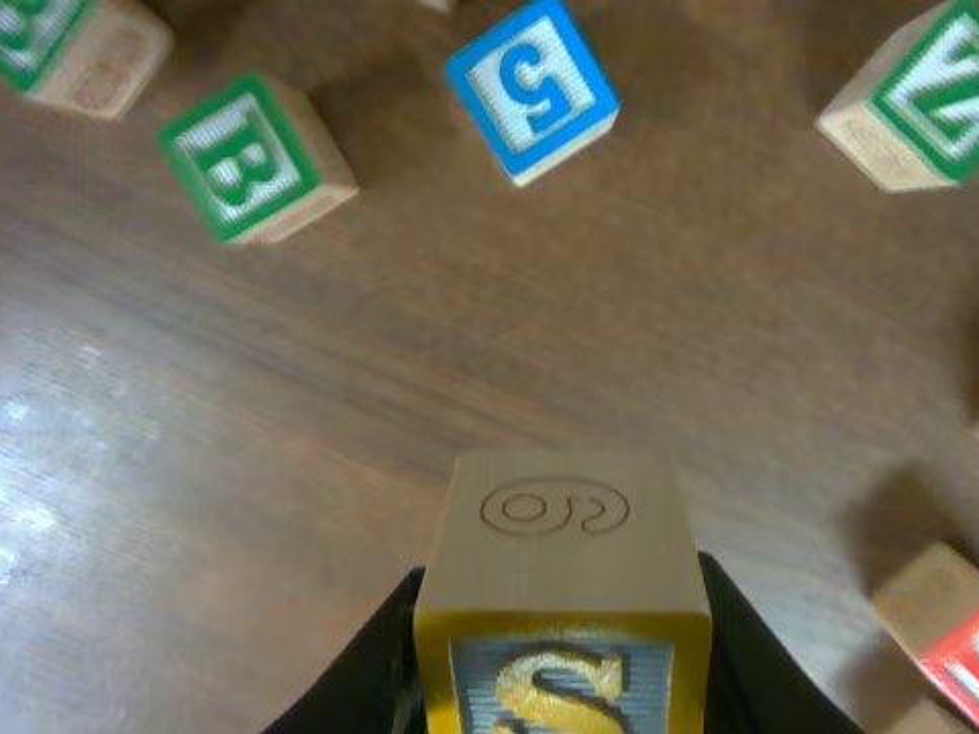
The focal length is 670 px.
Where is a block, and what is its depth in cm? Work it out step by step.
Pixel: (559, 614)
Edges: (421, 592), (704, 592)
Apparent size = 704 - 421 = 283 px
Actual size ≈ 3.1 cm
Depth = focal length · actual size / apparent size = 670 · 3.1 / 283 = 7.3 cm
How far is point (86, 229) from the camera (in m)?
0.189
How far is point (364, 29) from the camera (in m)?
0.176
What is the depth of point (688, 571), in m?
0.076
